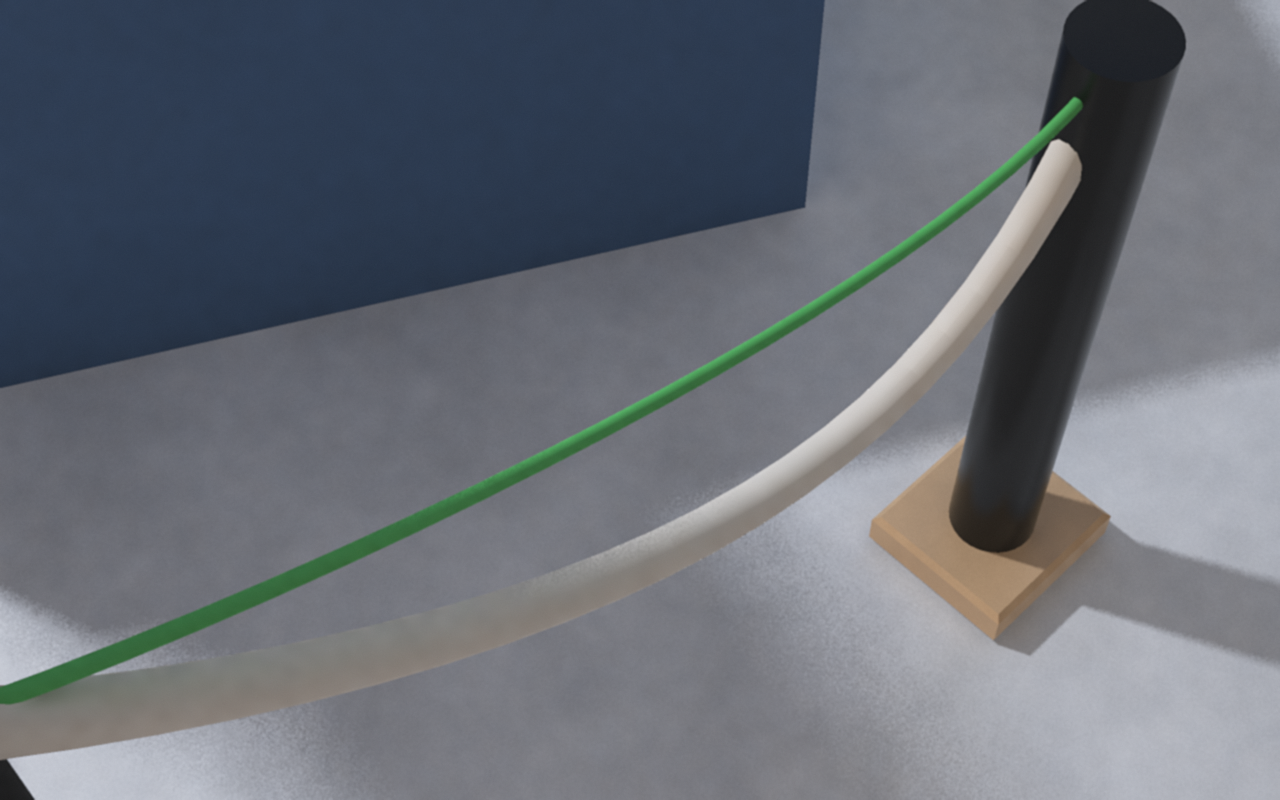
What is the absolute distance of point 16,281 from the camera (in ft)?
2.141

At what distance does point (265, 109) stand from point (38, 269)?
10.1 centimetres

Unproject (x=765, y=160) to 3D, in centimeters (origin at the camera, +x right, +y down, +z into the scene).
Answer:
(4.6, -8.8, 70.9)

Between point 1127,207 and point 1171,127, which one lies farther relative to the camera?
point 1171,127

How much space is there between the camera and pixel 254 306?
2.287ft

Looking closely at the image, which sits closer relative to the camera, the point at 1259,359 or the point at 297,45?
the point at 297,45

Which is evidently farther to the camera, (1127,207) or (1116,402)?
(1116,402)

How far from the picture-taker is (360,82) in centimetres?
62.1

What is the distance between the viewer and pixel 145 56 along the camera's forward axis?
23.13 inches

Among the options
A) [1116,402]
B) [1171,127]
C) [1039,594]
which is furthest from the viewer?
[1171,127]

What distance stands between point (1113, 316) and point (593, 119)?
0.674ft

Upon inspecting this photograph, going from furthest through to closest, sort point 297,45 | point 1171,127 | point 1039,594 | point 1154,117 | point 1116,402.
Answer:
point 1171,127 > point 1116,402 > point 1039,594 > point 297,45 > point 1154,117

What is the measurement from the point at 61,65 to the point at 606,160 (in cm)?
19.3

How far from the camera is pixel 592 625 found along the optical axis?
2.098 ft

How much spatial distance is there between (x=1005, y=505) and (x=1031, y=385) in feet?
0.219

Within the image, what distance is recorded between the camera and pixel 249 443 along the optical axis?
0.681m

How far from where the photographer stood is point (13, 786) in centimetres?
29.8

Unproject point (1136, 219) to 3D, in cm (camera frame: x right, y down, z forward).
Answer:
(18.9, -6.9, 73.4)

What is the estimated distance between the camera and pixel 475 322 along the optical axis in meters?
0.710

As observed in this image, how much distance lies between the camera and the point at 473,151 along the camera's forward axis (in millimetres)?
662

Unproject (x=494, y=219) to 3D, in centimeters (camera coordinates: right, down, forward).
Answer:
(-5.2, -6.5, 69.4)

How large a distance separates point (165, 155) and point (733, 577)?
23.2cm

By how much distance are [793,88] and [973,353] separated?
11.6 cm
